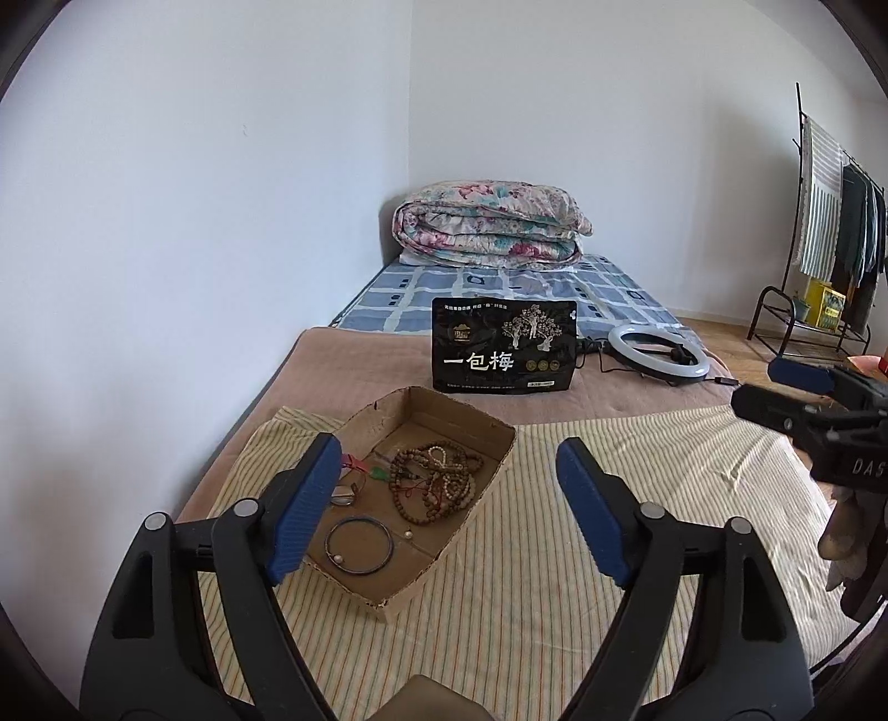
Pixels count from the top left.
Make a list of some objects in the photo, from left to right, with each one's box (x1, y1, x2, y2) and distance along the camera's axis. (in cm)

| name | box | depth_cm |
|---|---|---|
| brown cardboard box | [307, 387, 515, 621] | 46.9 |
| wooden bead necklace | [389, 440, 483, 526] | 36.7 |
| folded floral quilt | [392, 180, 593, 271] | 117.7 |
| black snack bag | [432, 297, 577, 394] | 53.3 |
| white ring light | [608, 324, 710, 383] | 54.8 |

